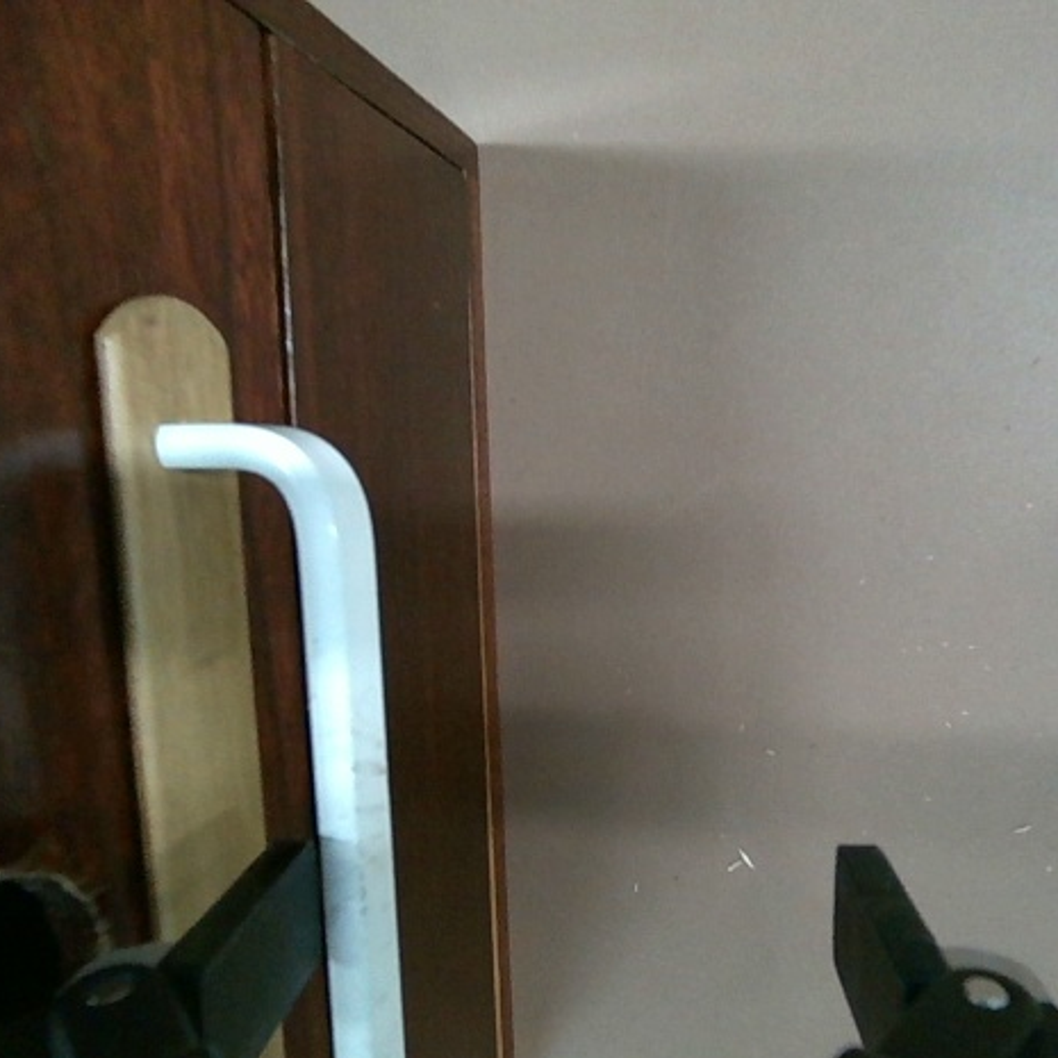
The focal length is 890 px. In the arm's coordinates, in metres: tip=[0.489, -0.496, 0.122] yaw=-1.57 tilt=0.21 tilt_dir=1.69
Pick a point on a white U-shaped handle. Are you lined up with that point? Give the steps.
White U-shaped handle: pixel (312, 476)
Where the gripper would land: (683, 699)
Offset right in the picture ≈ -0.034 m
Offset up in the picture ≈ 0.078 m
Picture right, in the arm's axes = (cos(yaw), sin(yaw)) = (cos(-1.57), sin(-1.57)) = (0.001, -1.000)
Picture up, in the arm's axes = (-sin(yaw), cos(yaw)) = (1.000, 0.001)
Move = offset right × picture right + offset up × picture up = -0.034 × (0.001, -1.000) + 0.078 × (1.000, 0.001) = (0.078, 0.034) m
New position = tip + move = (0.489, -0.496) + (0.078, 0.034) = (0.567, -0.462) m
Distance to move = √(0.078² + 0.034²) = 0.085 m
Lined up (within 0.02 m)? 0.085 ≥ 0.02, so no
